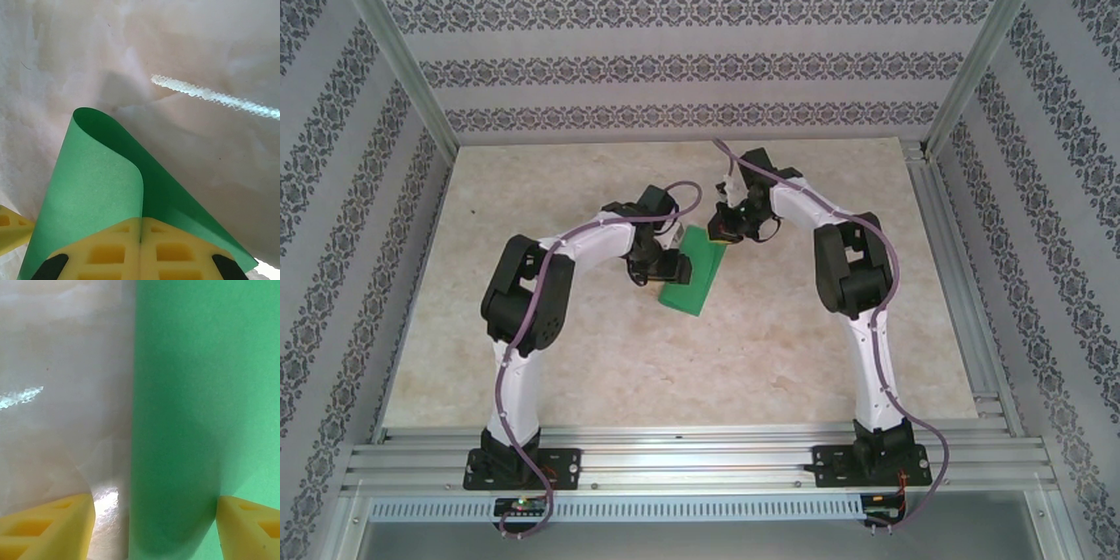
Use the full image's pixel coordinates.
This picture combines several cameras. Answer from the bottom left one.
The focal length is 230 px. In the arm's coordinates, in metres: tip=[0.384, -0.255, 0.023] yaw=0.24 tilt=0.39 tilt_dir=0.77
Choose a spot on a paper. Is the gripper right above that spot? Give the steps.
Paper: at (222, 385)
Spot straight below the gripper: (153, 501)
Offset right in the picture ≈ 0.027 m
Offset up in the picture ≈ 0.048 m
Picture right, in the arm's axes = (cos(yaw), sin(yaw)) = (cos(0.24), sin(0.24)) = (0.971, 0.238)
Picture up, in the arm's axes = (-sin(yaw), cos(yaw)) = (-0.238, 0.971)
Move = offset right * picture right + offset up * picture up = 0.027 * (0.971, 0.238) + 0.048 * (-0.238, 0.971) = (0.015, 0.053) m
New position = tip + move = (0.384, -0.255) + (0.015, 0.053) = (0.399, -0.202) m
Distance to move = sqrt(0.015^2 + 0.053^2) = 0.055 m
Lined up (within 0.02 m)? 0.055 >= 0.02, so no
